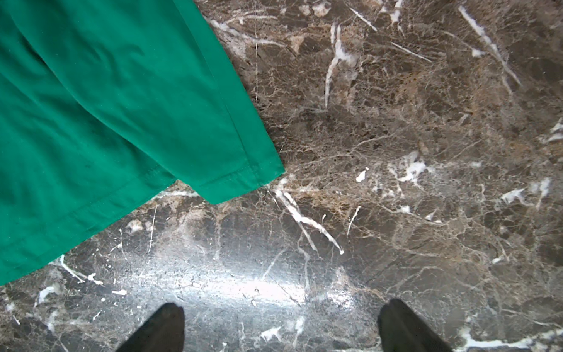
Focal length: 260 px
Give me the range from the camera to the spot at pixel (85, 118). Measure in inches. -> 9.5
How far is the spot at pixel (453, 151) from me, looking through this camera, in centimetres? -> 23.5
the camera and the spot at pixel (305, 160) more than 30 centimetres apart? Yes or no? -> No
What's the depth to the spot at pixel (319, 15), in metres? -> 0.234
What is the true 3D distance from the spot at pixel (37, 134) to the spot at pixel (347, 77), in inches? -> 11.6
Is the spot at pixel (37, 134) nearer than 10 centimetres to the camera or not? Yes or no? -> No
